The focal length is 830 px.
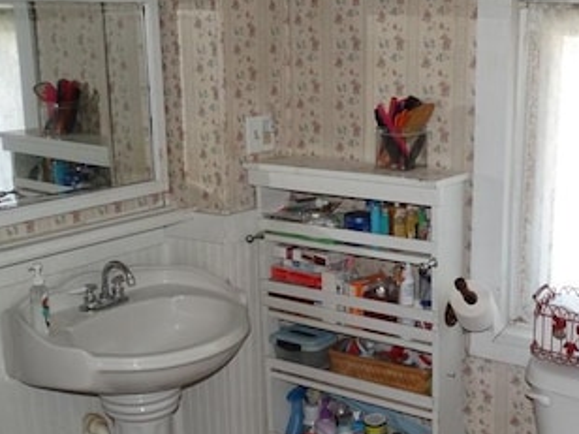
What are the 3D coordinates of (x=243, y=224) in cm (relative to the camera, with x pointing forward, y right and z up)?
(265, -14, -3)

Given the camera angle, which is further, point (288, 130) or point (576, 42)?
point (288, 130)

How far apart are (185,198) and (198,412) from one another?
2.35 ft

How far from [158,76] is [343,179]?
2.24 ft

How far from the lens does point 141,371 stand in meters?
2.12

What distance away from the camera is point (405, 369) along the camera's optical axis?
8.12 feet

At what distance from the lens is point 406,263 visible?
2.41 metres

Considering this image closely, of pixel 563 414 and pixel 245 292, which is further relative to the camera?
pixel 245 292

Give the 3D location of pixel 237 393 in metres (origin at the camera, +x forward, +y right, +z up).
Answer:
(2.70, -0.17, -0.58)

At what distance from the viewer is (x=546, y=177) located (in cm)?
230

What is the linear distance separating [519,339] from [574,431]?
1.30ft

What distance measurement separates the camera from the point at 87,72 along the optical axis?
2492 mm

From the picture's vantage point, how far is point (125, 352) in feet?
7.94

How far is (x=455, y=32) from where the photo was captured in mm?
2326

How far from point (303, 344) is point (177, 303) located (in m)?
0.42

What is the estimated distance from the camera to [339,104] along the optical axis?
263 centimetres

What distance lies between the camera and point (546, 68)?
225 cm

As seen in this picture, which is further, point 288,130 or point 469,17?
point 288,130

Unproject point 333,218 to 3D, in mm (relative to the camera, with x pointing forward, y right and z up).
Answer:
(2565, 139, -7)

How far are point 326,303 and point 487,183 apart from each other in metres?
0.62

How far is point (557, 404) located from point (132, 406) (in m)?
1.16
